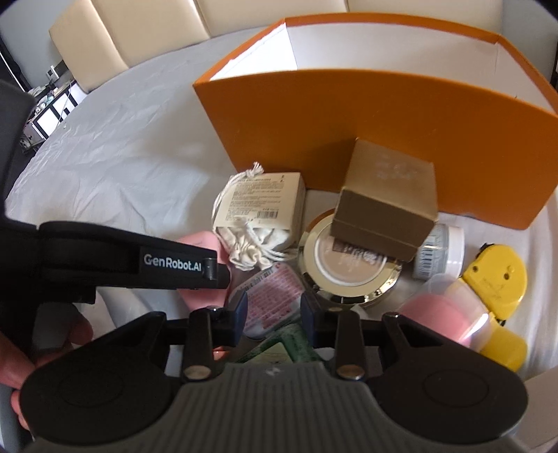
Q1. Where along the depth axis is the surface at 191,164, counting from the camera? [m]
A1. 0.316

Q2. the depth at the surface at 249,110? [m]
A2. 0.190

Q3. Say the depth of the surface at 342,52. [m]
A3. 0.290

